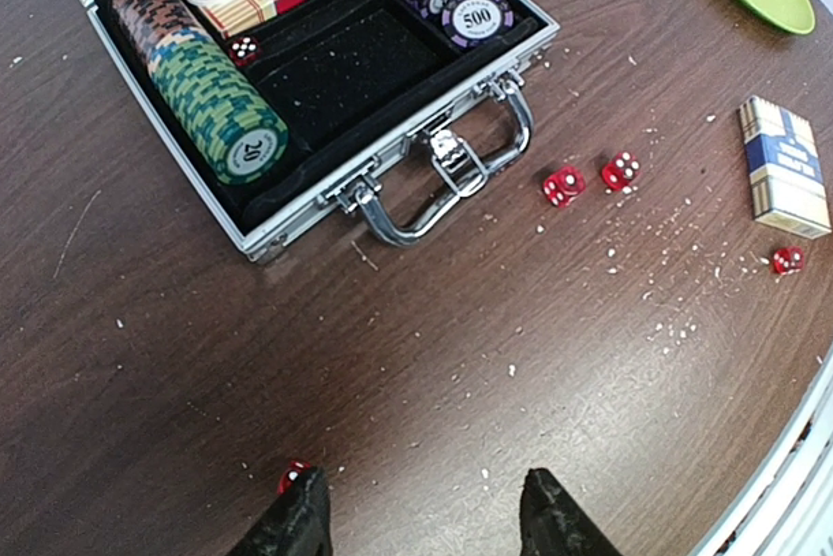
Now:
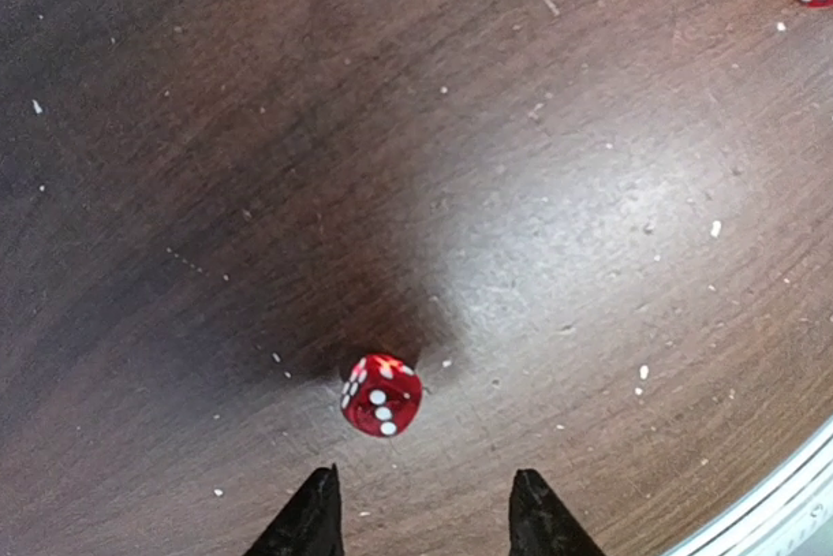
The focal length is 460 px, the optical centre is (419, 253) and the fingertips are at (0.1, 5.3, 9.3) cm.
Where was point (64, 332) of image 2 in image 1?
[122, 449]
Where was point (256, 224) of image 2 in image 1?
[233, 390]
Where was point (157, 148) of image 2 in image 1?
[184, 351]
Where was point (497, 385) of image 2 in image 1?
[375, 484]
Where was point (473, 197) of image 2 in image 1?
[341, 371]
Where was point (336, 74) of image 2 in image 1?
[269, 314]
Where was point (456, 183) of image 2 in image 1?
[332, 365]
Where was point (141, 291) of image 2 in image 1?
[171, 426]
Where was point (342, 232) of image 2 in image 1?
[276, 393]
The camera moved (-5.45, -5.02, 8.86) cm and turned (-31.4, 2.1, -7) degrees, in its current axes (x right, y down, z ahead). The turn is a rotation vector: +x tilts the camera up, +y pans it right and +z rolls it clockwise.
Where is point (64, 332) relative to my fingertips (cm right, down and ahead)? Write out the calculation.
Same point in image 1: (122, 449)
Lens distortion: too large to triangulate
Depth by eye ≈ 10.5 cm
Right of the camera ≈ -10.3 cm
Down from the camera ≈ 2.3 cm
From the fingertips = (right, down, depth) - fingertips = (-10.3, 2.3, 10.5) - (0.1, 5.3, 9.3) = (-10.4, -3.0, 1.2) cm
Between the fingers? no
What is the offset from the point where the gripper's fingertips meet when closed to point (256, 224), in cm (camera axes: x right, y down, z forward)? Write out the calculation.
Same point in image 1: (233, 390)
Lens distortion: too large to triangulate
Depth by eye ≈ 10.4 cm
Right of the camera ≈ -3.9 cm
Down from the camera ≈ -0.7 cm
From the fingertips = (right, down, depth) - fingertips = (-3.9, -0.7, 10.4) - (0.1, 5.3, 9.3) = (-4.0, -6.0, 1.1) cm
Between the fingers? no
